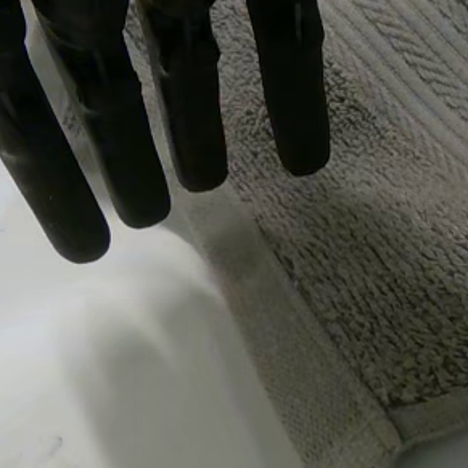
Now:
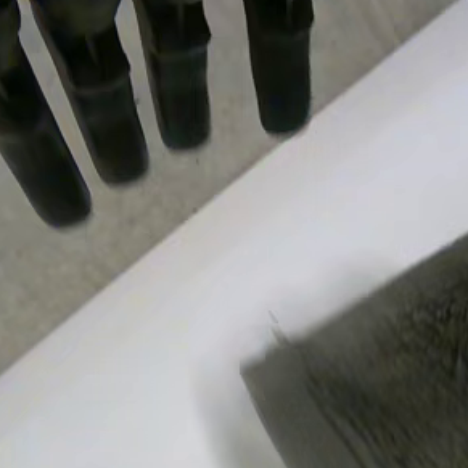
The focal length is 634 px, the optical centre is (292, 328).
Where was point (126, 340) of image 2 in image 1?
out of view
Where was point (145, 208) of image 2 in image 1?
out of view
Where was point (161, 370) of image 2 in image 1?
out of view
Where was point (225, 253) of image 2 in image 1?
out of view
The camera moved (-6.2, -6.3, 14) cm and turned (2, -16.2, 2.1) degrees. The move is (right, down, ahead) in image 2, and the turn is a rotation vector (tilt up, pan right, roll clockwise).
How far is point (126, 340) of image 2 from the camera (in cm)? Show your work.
Match in image 1: out of view, so can't triangulate
Estimated depth ≈ 39.1 cm
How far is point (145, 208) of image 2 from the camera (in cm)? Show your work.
Match in image 1: out of view, so can't triangulate
Estimated depth ≈ 53.8 cm
